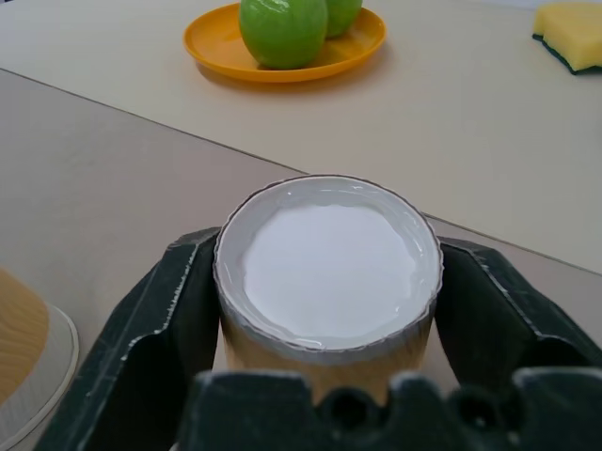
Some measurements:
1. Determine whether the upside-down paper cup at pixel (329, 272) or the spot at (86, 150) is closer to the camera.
The upside-down paper cup at pixel (329, 272).
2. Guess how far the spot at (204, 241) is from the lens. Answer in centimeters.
It's 8.6 cm away.
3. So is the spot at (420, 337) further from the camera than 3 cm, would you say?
yes
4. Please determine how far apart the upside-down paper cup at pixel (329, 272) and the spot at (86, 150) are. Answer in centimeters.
Around 27.6 cm.
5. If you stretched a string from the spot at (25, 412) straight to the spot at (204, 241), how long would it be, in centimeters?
My estimate is 12.7 cm.
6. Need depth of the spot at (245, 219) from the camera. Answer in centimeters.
About 9.4 cm from the camera.
